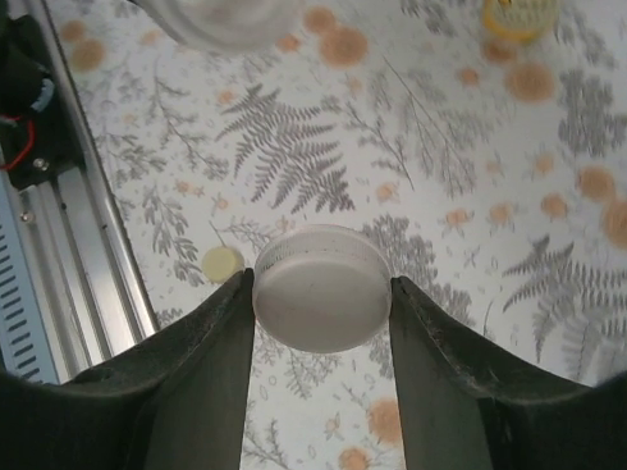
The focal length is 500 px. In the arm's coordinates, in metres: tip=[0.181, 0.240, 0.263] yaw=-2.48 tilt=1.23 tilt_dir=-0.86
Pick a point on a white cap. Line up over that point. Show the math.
White cap: at (321, 287)
Where the gripper would land: (322, 285)
Gap right in the image ≈ 0.002 m
Gap up in the image ≈ -0.004 m
Image right, in the arm's axes = (cos(yaw), sin(yaw)) = (cos(-2.48), sin(-2.48)) = (-0.789, -0.614)
Image up, in the arm's axes = (-sin(yaw), cos(yaw)) = (0.614, -0.789)
Move = gap right · image right + gap up · image up = 0.002 · (-0.789, -0.614) + (-0.004) · (0.614, -0.789) = (-0.004, 0.002) m
Goal = tip + move = (0.181, 0.240) + (-0.004, 0.002) = (0.177, 0.242) m
Length of the move = √((-0.004)² + 0.002²) = 0.004 m
Lined up to begin with (within 0.02 m)? 0.004 < 0.02, so yes
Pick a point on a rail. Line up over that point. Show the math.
Rail: at (8, 237)
Where the gripper would land: (322, 285)
Gap right in the image ≈ -0.329 m
Gap up in the image ≈ 0.109 m
Image right, in the arm's axes = (cos(yaw), sin(yaw)) = (cos(-2.48), sin(-2.48)) = (-0.789, -0.614)
Image up, in the arm's axes = (-sin(yaw), cos(yaw)) = (0.614, -0.789)
Move = gap right · image right + gap up · image up = -0.329 · (-0.789, -0.614) + 0.109 · (0.614, -0.789) = (0.327, 0.116) m
Goal = tip + move = (0.181, 0.240) + (0.327, 0.116) = (0.508, 0.356) m
Length of the move = √(0.327² + 0.116²) = 0.347 m
Lined up to begin with (within 0.02 m)? 0.347 ≥ 0.02, so no
